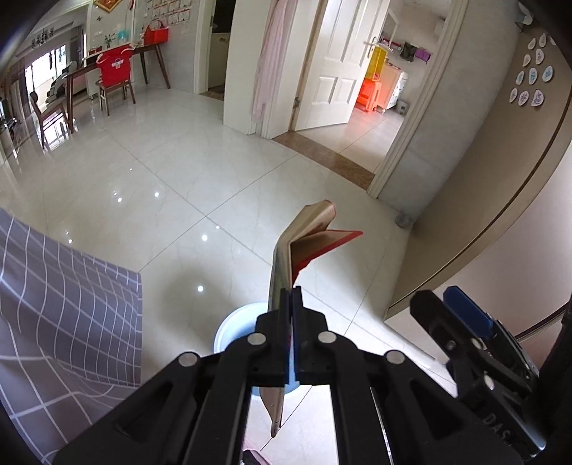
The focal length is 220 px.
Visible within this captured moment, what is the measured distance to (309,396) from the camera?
0.606 meters

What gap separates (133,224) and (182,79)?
2187 millimetres

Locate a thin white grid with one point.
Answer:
(68, 307)

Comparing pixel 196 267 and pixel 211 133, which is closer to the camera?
pixel 196 267

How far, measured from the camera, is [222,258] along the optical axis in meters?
0.854

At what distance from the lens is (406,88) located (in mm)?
2882

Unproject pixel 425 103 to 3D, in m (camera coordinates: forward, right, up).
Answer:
(0.760, 0.663, 0.658)

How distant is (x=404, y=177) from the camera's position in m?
1.111

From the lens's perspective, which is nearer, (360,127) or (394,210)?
(394,210)

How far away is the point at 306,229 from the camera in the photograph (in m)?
0.140

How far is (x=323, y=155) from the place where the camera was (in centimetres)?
148.5

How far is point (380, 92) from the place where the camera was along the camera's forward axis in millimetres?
2460

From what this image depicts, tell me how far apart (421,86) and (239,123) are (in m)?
1.237

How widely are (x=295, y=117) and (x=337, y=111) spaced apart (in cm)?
55.5

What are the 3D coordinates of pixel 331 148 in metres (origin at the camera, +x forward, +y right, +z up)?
(1.579, 0.334, 0.705)

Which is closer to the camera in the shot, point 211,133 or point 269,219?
point 269,219

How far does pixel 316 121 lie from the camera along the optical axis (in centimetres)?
172.4

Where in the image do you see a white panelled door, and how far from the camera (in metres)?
[343,60], 1.304 metres

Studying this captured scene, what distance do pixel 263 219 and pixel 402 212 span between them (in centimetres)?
86.4
